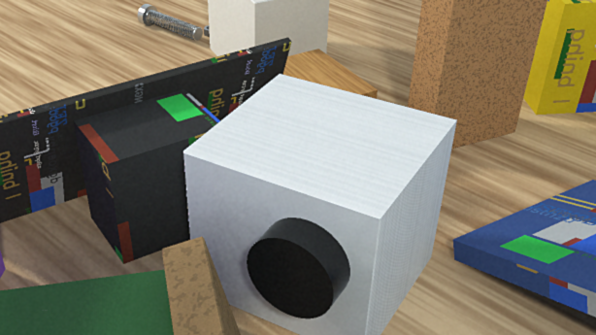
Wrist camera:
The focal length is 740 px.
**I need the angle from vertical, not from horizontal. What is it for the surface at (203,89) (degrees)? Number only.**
19

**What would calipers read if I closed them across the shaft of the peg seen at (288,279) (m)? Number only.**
0.037

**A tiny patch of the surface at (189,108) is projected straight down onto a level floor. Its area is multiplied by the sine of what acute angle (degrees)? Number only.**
90

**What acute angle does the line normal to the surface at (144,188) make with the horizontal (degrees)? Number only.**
0

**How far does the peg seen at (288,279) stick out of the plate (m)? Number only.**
0.014

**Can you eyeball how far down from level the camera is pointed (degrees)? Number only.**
34

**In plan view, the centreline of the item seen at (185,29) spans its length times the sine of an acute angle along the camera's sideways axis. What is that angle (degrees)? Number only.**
52

